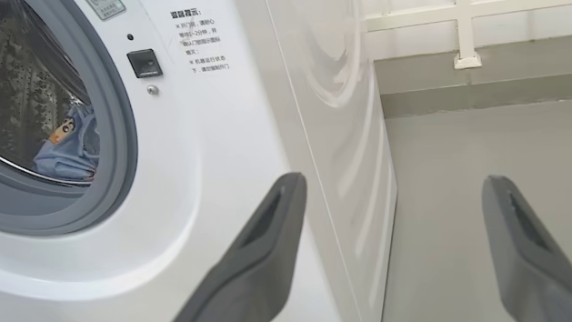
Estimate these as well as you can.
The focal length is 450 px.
I want to know how far pixel (165,135) is from the camera. (Unit: m)
0.395 m
What's the depth of pixel (125,177) in this frame (m)?
0.437 m
Pixel (436,300) is how far from pixel (125,177) (m)?
0.442 m
